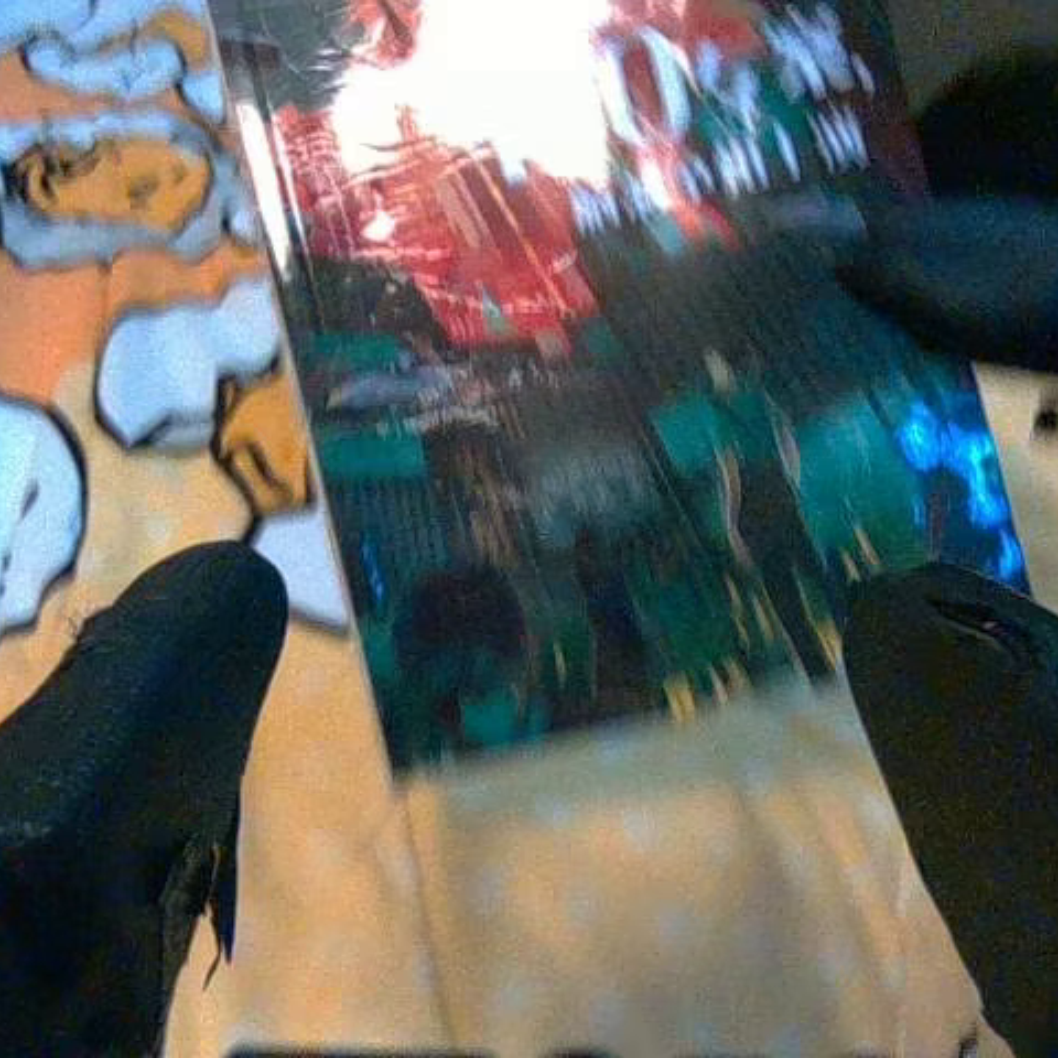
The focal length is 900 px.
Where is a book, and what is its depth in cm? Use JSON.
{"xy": [622, 441], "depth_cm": 18.7}
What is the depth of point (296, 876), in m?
0.248
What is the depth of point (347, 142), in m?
0.186
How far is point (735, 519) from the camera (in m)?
0.191
